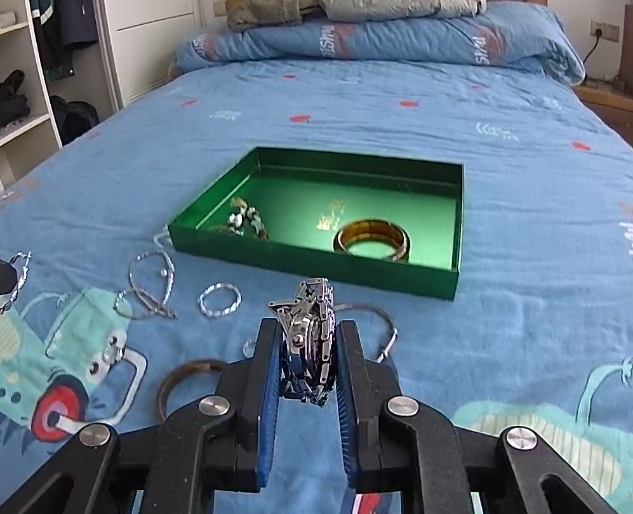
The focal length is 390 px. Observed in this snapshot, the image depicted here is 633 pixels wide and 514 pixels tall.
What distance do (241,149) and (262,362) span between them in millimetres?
589

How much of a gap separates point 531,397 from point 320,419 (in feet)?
0.511

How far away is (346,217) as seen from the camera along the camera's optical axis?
17.59 inches

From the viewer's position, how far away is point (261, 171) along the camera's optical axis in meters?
0.561

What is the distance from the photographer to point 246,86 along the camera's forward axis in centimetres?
101.8

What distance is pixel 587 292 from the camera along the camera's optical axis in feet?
1.046

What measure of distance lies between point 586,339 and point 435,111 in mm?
614

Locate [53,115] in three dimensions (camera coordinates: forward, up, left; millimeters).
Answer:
(1158, 514, 994)

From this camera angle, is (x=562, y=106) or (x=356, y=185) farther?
(x=562, y=106)

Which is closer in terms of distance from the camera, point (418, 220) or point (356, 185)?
point (418, 220)

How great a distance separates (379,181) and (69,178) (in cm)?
57.8

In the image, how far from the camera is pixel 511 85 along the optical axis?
98.0 cm

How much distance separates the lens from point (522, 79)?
105.4 centimetres

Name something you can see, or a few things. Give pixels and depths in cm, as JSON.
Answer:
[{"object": "silver metal watch", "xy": [308, 348], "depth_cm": 10.5}]

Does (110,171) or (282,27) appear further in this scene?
(282,27)

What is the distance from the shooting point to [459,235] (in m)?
0.361

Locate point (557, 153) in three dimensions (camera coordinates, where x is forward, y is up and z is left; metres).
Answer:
(0.588, 0.178, -0.434)

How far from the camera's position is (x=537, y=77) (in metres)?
1.083
